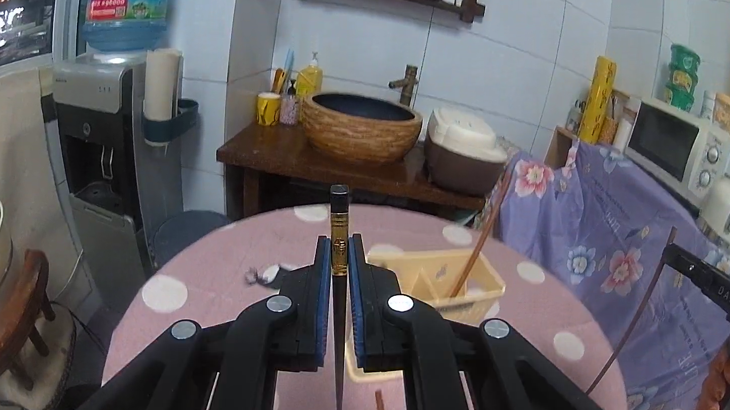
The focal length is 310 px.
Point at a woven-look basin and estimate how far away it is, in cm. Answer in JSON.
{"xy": [348, 126], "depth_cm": 82.7}
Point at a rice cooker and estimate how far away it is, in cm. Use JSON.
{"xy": [465, 160], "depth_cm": 76.2}
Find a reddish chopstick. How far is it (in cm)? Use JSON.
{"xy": [379, 399], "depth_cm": 28.3}
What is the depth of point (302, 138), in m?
1.045
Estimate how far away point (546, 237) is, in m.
0.767
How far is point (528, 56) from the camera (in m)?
1.078
